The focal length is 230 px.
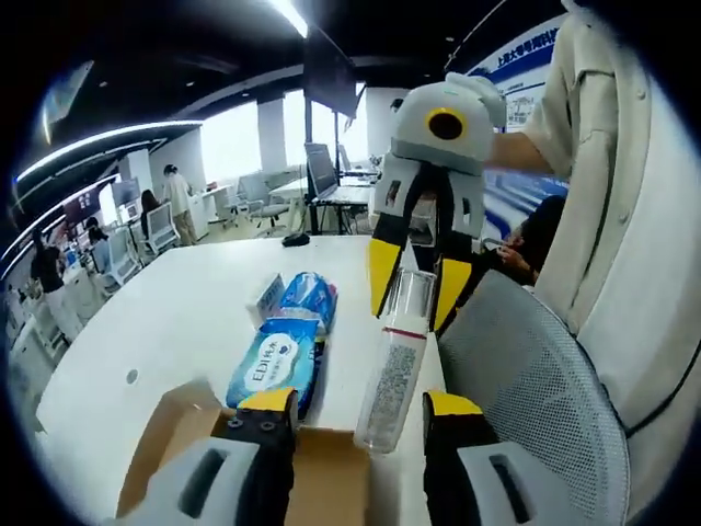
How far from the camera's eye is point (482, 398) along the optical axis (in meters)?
0.259

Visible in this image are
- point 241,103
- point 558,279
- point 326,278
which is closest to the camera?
point 558,279

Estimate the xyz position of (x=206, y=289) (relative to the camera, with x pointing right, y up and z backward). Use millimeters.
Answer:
(-434, -12, -544)

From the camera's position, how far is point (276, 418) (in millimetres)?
77

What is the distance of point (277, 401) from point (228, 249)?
0.869 metres

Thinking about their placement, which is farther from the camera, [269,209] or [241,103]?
[241,103]

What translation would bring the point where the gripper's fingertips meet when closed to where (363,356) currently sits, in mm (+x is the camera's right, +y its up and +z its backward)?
(6, -64, -237)

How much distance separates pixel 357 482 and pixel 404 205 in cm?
28.4

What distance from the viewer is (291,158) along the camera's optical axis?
368.0 centimetres

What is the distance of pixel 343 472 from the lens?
0.662 feet

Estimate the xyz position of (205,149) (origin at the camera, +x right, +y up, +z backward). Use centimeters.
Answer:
(-321.6, 280.6, -333.5)

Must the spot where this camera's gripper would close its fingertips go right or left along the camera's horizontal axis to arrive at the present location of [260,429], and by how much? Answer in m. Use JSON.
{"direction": "left", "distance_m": 0.035}

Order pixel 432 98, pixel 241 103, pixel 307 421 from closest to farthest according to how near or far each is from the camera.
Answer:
pixel 432 98 < pixel 307 421 < pixel 241 103

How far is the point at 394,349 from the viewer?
126mm

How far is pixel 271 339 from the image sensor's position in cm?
34.1

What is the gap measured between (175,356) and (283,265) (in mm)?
390

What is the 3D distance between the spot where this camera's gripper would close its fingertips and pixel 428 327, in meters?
0.052

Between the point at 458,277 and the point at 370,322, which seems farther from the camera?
the point at 370,322

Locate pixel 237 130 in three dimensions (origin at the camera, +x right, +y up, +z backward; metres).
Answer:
(-2.421, 3.016, -3.273)

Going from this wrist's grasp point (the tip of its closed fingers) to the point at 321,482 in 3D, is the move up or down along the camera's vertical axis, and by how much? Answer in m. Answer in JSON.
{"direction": "down", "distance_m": 0.175}

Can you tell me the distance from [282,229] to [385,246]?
2.847 m

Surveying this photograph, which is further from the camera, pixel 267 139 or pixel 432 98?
pixel 267 139

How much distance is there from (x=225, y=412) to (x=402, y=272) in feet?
0.722

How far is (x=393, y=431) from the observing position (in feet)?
0.386

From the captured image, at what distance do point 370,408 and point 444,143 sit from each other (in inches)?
7.08

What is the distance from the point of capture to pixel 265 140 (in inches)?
136.19

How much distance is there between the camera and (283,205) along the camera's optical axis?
2.696 m
